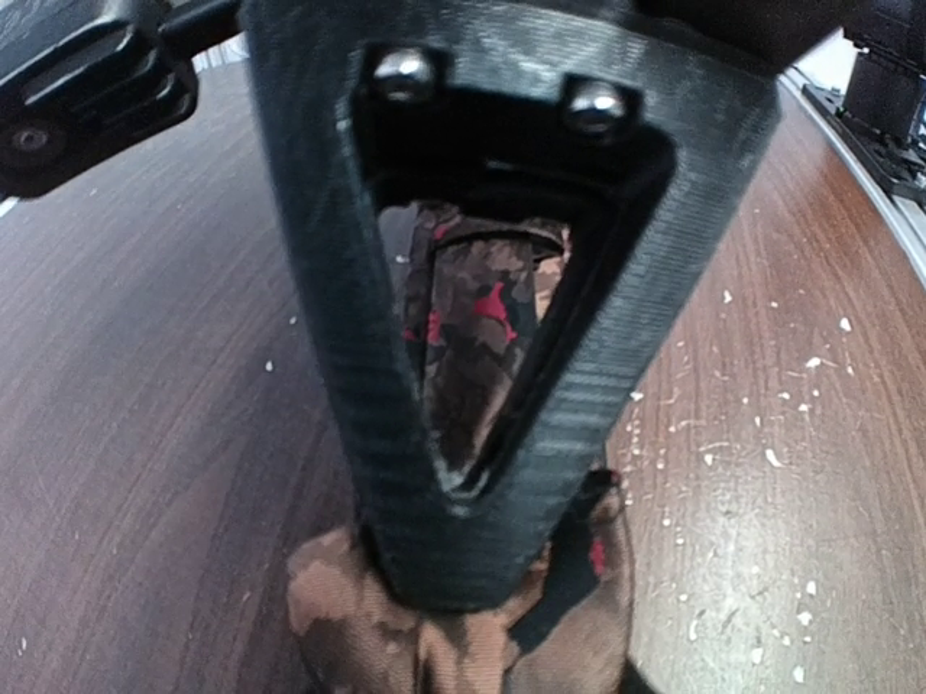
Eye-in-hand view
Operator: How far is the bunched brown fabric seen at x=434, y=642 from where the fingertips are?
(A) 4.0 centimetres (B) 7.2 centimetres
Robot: A
